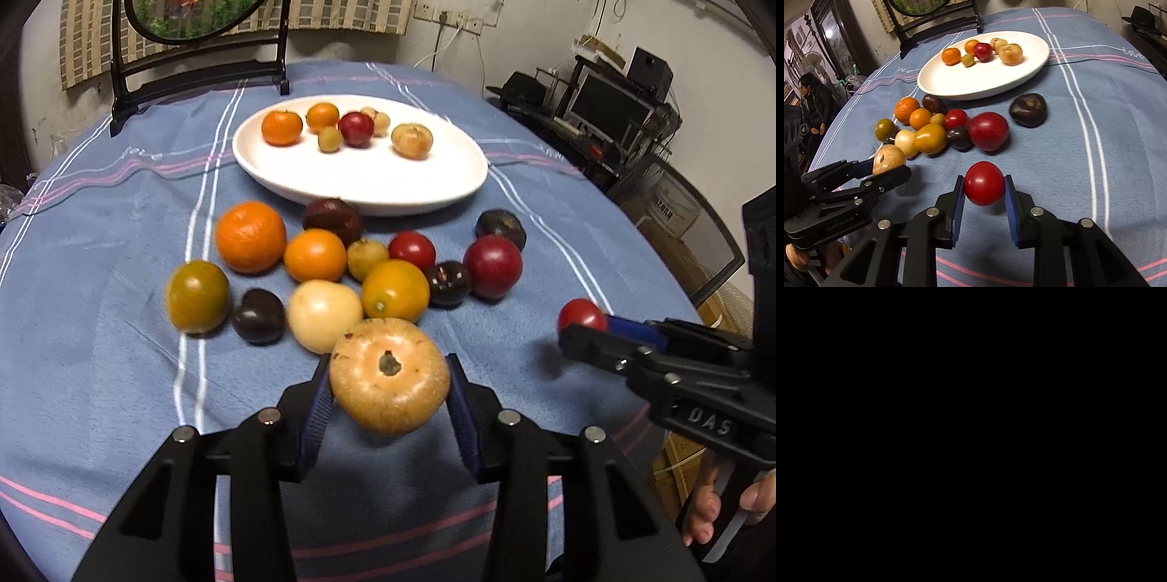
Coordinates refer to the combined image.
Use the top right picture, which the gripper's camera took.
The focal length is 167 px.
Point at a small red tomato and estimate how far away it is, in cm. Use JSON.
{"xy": [984, 183], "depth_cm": 10.7}
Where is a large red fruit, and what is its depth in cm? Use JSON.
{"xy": [988, 131], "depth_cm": 16.2}
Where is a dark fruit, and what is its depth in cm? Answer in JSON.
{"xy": [1029, 109], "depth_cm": 18.4}
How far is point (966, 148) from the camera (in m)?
0.197
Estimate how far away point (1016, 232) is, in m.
0.067
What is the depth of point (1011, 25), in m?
0.446
